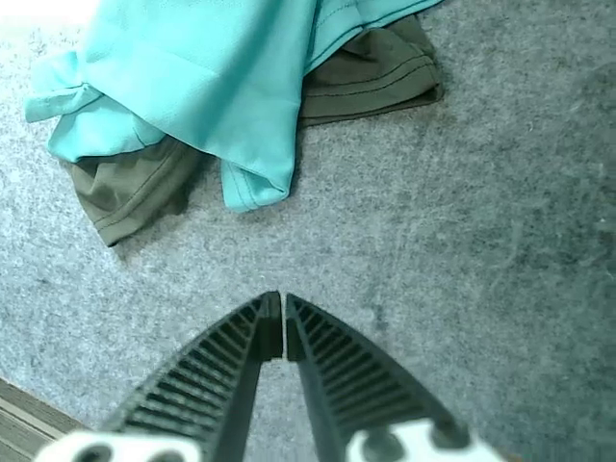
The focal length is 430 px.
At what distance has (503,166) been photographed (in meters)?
0.228

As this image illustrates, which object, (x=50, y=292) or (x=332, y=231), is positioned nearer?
(x=332, y=231)

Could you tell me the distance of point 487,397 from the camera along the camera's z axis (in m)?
0.224

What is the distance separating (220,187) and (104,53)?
0.094 meters

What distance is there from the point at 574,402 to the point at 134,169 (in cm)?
26.6

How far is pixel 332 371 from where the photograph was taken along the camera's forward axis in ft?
0.314

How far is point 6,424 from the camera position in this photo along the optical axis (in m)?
1.152

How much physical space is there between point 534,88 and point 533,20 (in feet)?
0.117

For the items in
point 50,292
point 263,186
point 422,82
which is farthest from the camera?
point 50,292

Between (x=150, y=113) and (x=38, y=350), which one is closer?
(x=150, y=113)

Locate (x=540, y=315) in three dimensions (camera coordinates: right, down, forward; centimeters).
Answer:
(11.9, 4.2, 22.2)

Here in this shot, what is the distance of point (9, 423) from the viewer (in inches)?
45.15

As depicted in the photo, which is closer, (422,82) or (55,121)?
(422,82)

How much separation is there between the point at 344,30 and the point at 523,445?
9.11 inches

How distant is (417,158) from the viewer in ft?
0.785

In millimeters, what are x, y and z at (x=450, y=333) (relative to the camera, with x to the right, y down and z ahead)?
(76, 54, 230)

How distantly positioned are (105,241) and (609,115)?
0.291 meters

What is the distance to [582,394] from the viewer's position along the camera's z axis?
0.215 meters

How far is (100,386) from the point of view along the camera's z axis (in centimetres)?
28.7

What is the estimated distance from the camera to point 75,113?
262mm

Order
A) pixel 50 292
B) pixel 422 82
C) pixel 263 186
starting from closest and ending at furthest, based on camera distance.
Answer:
pixel 422 82 → pixel 263 186 → pixel 50 292

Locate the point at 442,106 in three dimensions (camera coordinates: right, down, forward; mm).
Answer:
(74, -68, 237)

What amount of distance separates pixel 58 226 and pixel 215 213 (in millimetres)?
118
